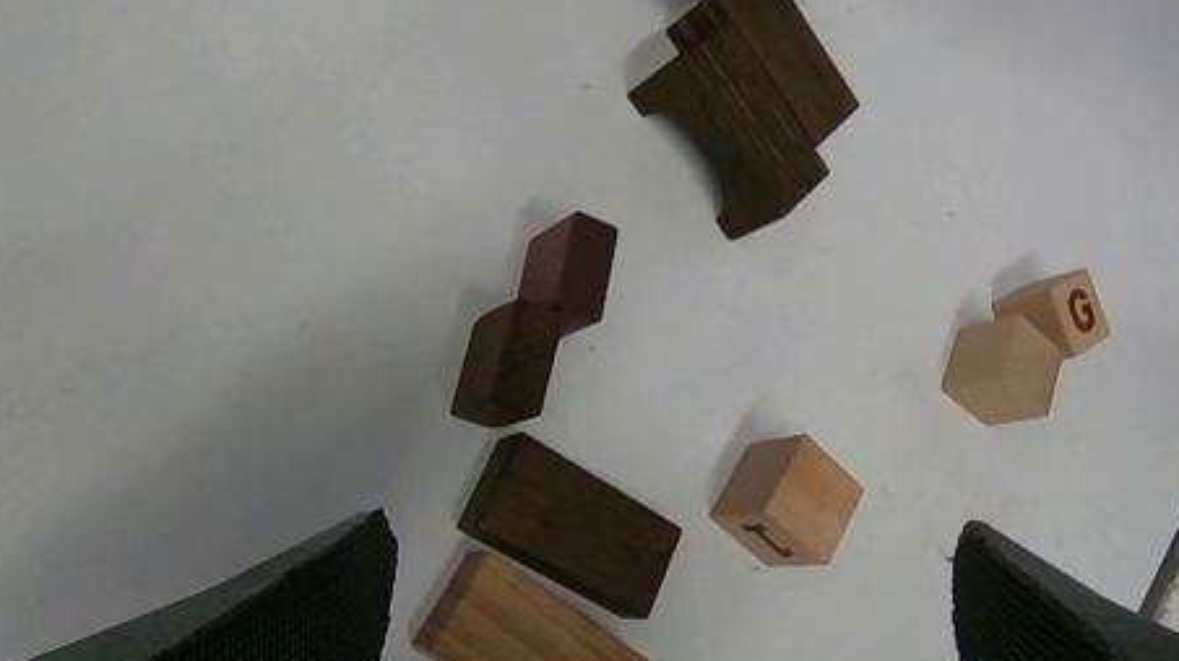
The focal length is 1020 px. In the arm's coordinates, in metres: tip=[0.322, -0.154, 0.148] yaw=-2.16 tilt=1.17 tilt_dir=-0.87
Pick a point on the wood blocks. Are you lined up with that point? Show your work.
Wood blocks: pixel (560, 524)
Spot straight below the gripper: (384, 571)
Offset right in the picture ≈ 0.043 m
Offset up in the picture ≈ 0.014 m
Picture right, in the arm's axes = (cos(yaw), sin(yaw)) = (cos(-2.16), sin(-2.16)) = (-0.556, -0.831)
Picture up, in the arm's axes = (-sin(yaw), cos(yaw)) = (0.831, -0.556)
Move = offset right × picture right + offset up × picture up = 0.043 × (-0.556, -0.831) + 0.014 × (0.831, -0.556) = (-0.012, -0.044) m
Goal = tip + move = (0.322, -0.154) + (-0.012, -0.044) = (0.310, -0.198) m
Distance to move = √((-0.012)² + (-0.044)²) = 0.046 m
Lined up (within 0.02 m)? 0.046 ≥ 0.02, so no
